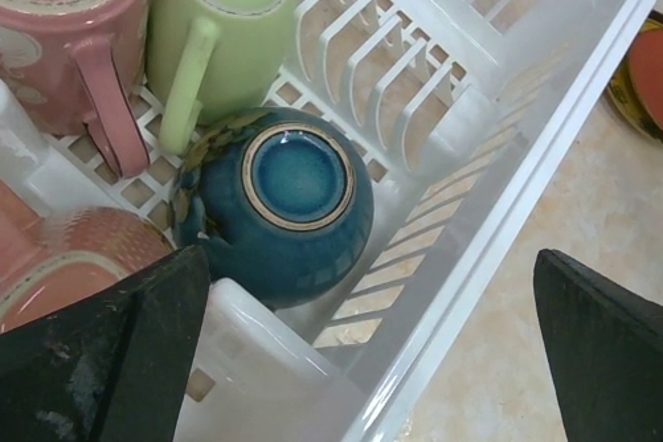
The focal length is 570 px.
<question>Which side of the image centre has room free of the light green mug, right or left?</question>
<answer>right</answer>
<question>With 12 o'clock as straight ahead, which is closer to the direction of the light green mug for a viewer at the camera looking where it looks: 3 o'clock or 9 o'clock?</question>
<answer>9 o'clock</answer>
